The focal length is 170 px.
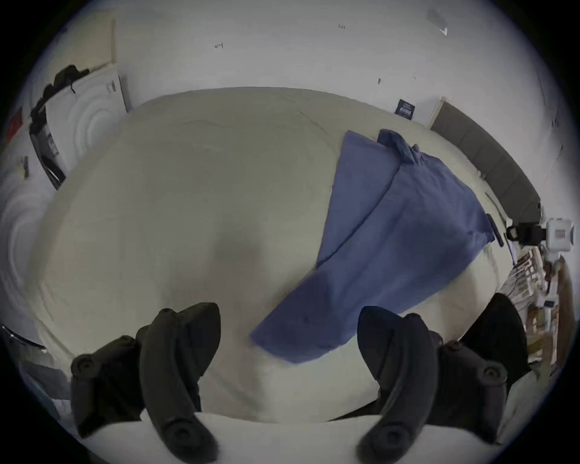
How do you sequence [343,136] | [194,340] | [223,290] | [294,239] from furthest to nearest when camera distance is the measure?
[343,136] → [294,239] → [223,290] → [194,340]

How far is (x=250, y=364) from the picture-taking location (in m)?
0.118

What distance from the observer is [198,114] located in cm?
36.3

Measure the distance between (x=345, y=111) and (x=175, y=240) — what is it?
684 millimetres

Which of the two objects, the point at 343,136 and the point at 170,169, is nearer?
the point at 170,169

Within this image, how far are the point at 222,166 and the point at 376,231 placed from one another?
9.59 inches

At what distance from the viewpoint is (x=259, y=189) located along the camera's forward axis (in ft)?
0.740

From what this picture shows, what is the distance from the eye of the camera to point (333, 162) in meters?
0.289

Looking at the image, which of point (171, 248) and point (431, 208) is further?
point (431, 208)

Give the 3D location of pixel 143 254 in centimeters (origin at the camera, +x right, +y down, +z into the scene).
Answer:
(-17.1, 2.6, 15.0)

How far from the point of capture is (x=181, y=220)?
182mm

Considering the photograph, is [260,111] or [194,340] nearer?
[194,340]

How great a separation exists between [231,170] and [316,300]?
21.2cm

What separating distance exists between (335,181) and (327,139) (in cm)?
15.2

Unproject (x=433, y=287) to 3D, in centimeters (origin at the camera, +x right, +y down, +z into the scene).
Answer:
(19.8, 7.6, 17.6)

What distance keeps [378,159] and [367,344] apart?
362mm

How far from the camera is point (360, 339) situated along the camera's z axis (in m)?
0.086

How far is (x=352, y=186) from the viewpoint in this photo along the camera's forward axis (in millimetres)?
255

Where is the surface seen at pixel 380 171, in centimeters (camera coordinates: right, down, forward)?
(18.0, -12.2, 29.7)

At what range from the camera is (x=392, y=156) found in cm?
34.6

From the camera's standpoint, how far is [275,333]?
0.444 feet

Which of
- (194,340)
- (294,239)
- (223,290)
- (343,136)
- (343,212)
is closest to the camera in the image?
(194,340)

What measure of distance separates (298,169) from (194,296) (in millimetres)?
226
